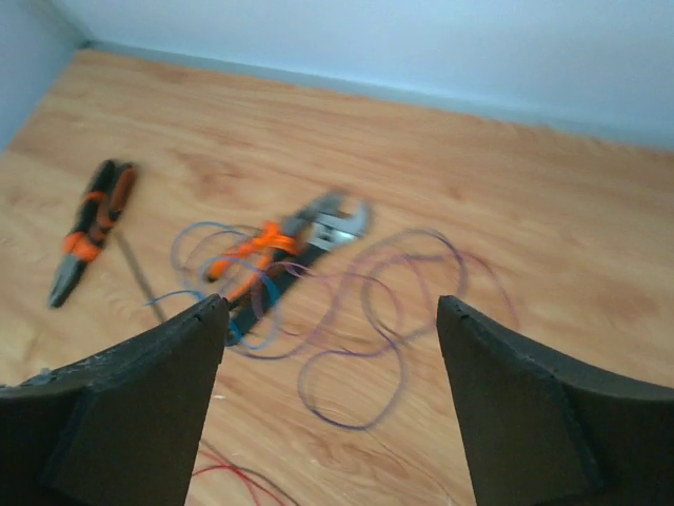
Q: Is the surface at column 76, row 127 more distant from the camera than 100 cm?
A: No
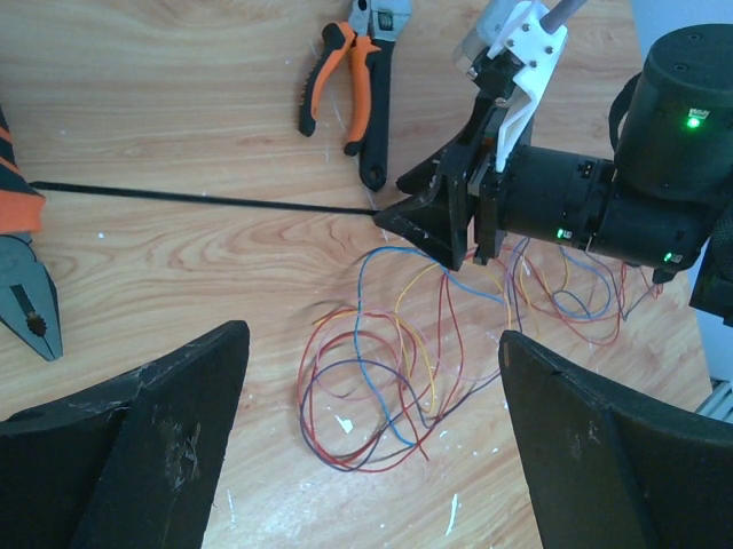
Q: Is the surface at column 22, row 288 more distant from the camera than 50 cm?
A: No
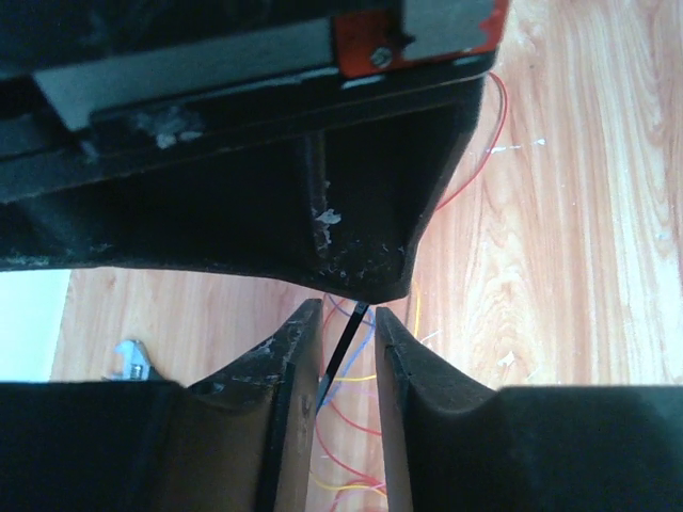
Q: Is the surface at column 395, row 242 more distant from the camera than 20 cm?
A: No
